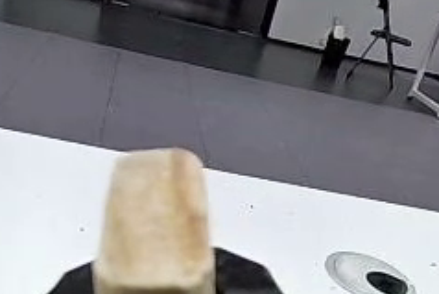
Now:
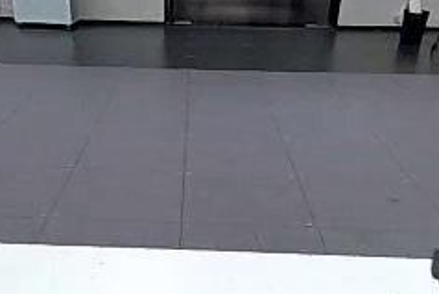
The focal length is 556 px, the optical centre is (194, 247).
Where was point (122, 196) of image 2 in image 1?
hidden
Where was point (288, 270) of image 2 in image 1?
hidden
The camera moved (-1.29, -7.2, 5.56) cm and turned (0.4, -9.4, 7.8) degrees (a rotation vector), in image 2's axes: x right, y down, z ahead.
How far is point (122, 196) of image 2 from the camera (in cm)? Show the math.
In image 1: hidden, so can't triangulate
Depth by eye: about 168.7 cm
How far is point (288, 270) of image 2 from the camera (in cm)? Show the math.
In image 1: hidden, so can't triangulate
Depth by eye: about 38.9 cm
